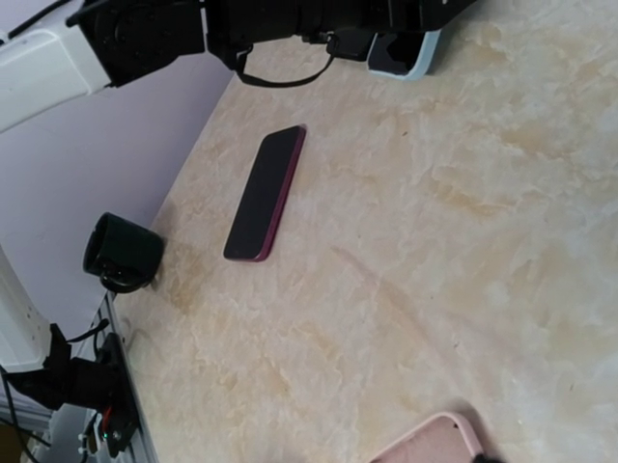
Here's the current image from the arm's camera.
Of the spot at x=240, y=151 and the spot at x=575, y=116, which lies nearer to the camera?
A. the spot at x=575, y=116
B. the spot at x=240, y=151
A
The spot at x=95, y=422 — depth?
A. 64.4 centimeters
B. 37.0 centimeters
A
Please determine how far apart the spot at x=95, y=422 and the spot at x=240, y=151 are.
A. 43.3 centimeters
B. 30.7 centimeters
A
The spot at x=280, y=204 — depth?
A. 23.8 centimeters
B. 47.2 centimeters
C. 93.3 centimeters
B
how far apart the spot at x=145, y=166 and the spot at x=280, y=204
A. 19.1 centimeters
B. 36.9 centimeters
B
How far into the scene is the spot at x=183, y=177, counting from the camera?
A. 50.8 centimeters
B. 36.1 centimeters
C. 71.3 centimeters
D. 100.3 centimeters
C
